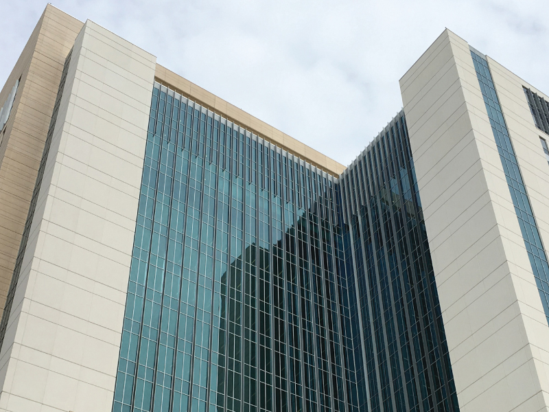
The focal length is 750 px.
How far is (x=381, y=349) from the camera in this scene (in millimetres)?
72797

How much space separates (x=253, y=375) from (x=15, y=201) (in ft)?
86.8

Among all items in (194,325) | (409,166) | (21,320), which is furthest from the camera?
(409,166)

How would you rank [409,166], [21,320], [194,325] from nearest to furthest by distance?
[21,320] < [194,325] < [409,166]

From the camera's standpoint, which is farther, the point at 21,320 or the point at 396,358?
the point at 396,358

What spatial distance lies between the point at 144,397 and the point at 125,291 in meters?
8.73

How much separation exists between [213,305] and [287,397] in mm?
10928

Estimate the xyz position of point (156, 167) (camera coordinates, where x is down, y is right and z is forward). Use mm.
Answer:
(-3769, -11699, 74406)

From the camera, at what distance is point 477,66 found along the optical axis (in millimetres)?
77287

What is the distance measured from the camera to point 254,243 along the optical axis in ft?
258

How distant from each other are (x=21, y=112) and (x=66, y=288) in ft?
78.6

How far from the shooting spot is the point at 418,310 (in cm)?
6900

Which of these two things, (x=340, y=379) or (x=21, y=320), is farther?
(x=340, y=379)

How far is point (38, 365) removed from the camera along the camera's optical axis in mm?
53097

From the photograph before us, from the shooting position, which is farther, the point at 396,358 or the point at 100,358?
the point at 396,358

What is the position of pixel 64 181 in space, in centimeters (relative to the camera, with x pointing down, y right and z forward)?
(-206, -1775, 6380)

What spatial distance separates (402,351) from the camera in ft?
227

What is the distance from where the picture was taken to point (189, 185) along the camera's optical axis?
252 feet

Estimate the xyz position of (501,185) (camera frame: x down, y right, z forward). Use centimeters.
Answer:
(-178, 1994, 6501)

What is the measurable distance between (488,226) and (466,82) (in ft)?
60.6

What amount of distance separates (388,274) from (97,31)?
39121 millimetres

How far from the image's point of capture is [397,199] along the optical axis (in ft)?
257

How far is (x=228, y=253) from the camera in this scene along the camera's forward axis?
245 ft
